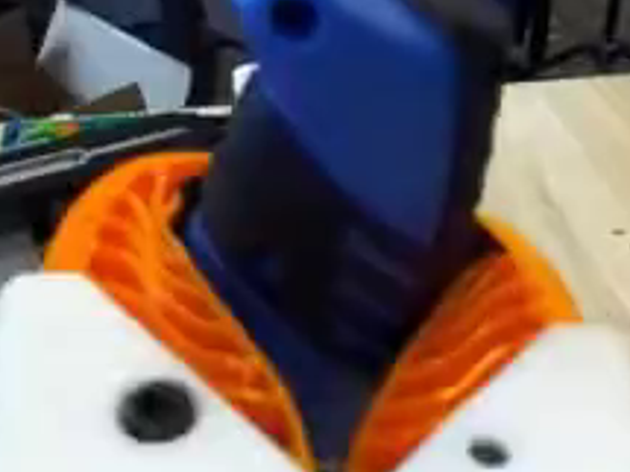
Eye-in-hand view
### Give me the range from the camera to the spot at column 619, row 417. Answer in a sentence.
Measured from the camera, the spot at column 619, row 417 is 5.3 inches away.

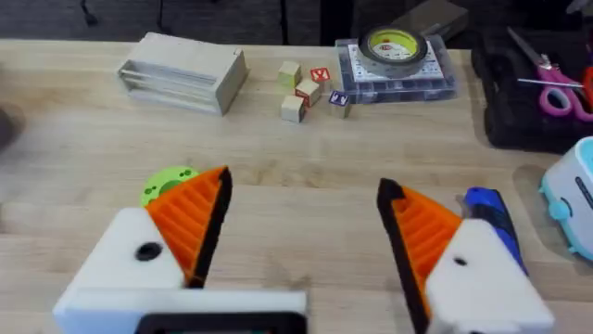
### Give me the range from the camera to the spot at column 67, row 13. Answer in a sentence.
Measured from the camera, the spot at column 67, row 13 is 90.8 inches away.

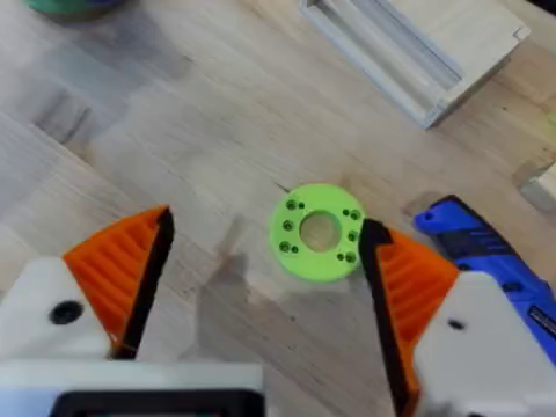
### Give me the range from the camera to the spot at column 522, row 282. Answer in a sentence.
Measured from the camera, the spot at column 522, row 282 is 13.9 inches away.

